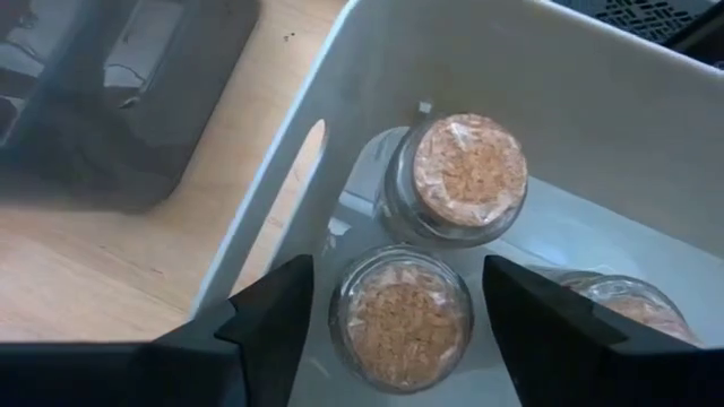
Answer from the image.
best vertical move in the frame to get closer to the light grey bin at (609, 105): up
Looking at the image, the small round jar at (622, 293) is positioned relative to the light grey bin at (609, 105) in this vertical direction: down.
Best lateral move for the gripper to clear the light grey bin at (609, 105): left.
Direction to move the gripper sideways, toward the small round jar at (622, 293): right.
